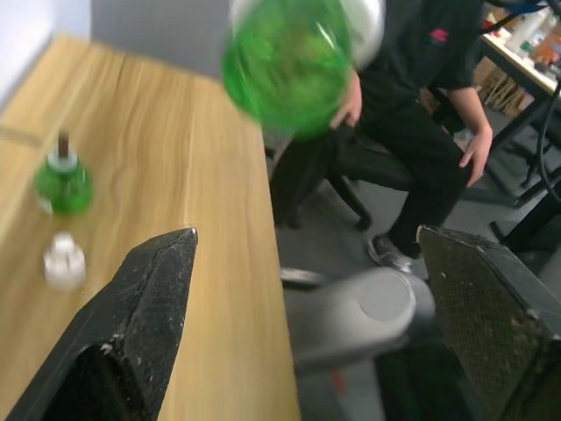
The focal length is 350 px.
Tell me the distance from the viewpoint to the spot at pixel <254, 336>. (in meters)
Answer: 0.292m
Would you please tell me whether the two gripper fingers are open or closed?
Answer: The gripper fingers are open, with a wide gap between them.
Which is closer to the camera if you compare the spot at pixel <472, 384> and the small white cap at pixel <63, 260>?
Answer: the spot at pixel <472, 384>
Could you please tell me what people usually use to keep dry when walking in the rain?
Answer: An umbrella or raincoat
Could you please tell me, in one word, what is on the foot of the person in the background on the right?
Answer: Shoe
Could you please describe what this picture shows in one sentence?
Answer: Two dark gripper fingers reach over a wooden table with small green and white objects on it, while a blurry green object looms at the top and a person in dark clothes sits nearby.
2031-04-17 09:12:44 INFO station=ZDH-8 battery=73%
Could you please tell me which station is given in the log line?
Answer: ZDH-8
